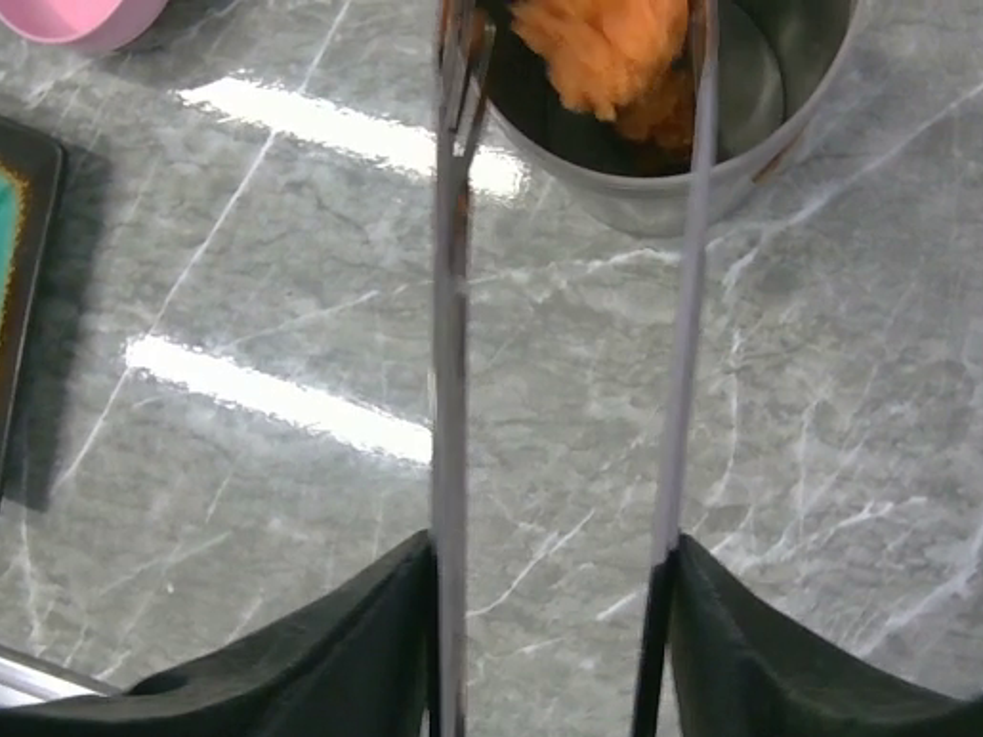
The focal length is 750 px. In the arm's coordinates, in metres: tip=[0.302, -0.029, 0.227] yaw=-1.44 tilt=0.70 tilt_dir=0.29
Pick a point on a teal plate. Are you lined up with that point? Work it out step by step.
Teal plate: at (6, 167)
Spot straight below the gripper: (635, 407)
Error right in the image ≈ -0.305 m
Error up in the image ≈ 0.116 m
Image right, in the arm's axes = (cos(yaw), sin(yaw)) = (cos(-1.44), sin(-1.44)) = (0.130, -0.991)
Image up, in the arm's axes = (-sin(yaw), cos(yaw)) = (0.991, 0.130)
Move = error right × image right + error up × image up = -0.305 × (0.130, -0.991) + 0.116 × (0.991, 0.130) = (0.075, 0.317) m
New position = tip + move = (0.302, -0.029) + (0.075, 0.317) = (0.377, 0.288) m
Distance to move = √(0.075² + 0.317²) = 0.326 m
Lined up (within 0.02 m)? 0.326 ≥ 0.02, so no
